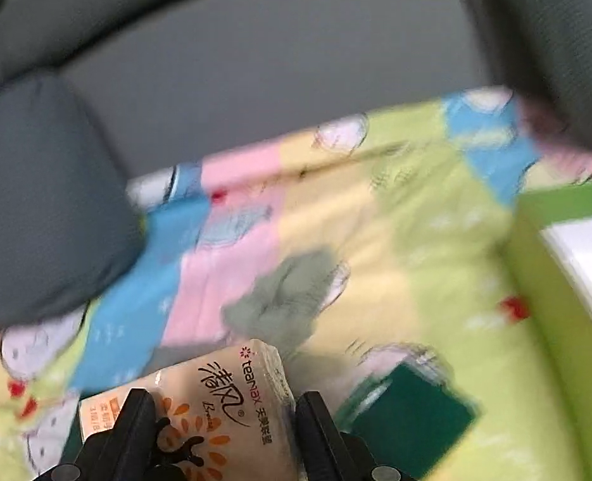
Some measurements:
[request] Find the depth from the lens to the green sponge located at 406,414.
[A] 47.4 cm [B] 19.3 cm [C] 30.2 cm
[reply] B
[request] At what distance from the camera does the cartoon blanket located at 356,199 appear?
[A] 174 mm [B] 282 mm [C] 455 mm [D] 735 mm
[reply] C
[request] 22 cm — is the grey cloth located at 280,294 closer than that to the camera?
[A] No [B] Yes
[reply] A
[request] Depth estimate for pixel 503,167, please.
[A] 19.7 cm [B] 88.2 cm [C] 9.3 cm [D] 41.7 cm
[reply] D
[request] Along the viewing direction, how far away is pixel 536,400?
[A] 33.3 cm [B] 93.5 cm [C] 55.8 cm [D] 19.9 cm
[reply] D
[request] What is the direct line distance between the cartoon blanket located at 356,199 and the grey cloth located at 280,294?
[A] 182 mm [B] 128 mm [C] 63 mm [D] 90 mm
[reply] A
